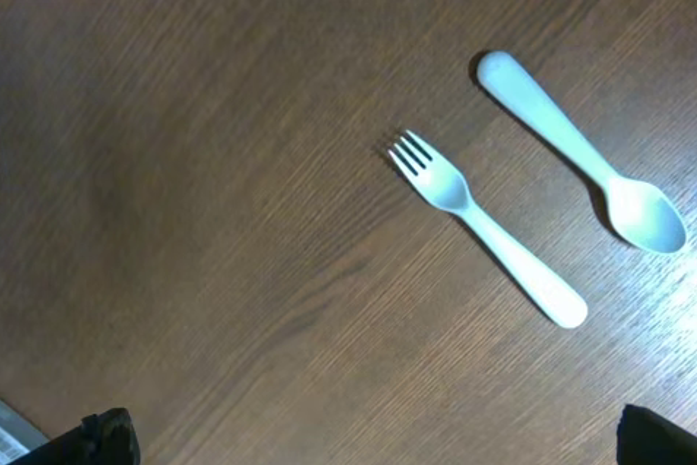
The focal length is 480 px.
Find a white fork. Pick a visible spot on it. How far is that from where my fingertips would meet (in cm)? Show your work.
Where the fingertips would meet: at (364, 435), depth: about 9.5 cm
White fork: at (488, 227), depth: about 29.1 cm
Ahead = object depth - fingertip depth = 29.1 - 9.5 = 19.6 cm
Right of the fingertips: about 7.6 cm
Down from the fingertips: about -5.6 cm
Total distance = sqrt(ahead^2 + right^2 + down^2) = sqrt(19.6^2 + 7.6^2 + (-5.6)^2) = 21.8 cm
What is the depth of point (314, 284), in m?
0.311
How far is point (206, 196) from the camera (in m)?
0.307
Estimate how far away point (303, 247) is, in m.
0.308
